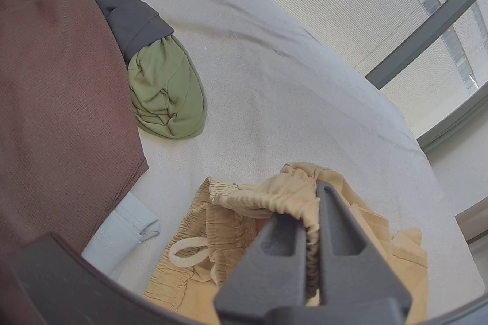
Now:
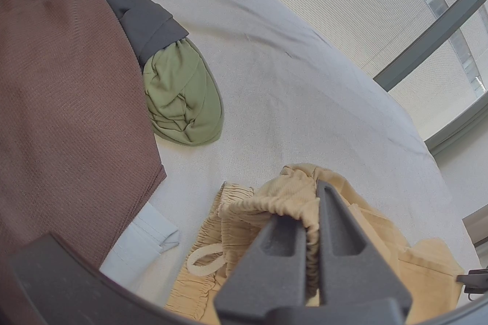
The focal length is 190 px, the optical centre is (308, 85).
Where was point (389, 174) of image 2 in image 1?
[377, 170]
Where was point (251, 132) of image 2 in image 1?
[234, 127]
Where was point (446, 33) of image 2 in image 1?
[438, 31]
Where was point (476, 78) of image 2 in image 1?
[469, 76]
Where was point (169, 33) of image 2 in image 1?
[154, 30]
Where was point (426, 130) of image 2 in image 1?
[418, 127]
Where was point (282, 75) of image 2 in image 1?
[269, 72]
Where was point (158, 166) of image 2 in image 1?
[141, 158]
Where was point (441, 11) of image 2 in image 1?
[434, 9]
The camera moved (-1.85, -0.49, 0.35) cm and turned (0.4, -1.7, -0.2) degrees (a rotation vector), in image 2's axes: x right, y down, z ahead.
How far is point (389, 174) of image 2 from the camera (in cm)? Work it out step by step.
Same point in image 1: (377, 170)
Lens distortion: too large to triangulate
Depth ≈ 47.5 cm
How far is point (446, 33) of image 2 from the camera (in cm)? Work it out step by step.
Same point in image 1: (438, 31)
Lens distortion: too large to triangulate
Depth ≈ 118.2 cm
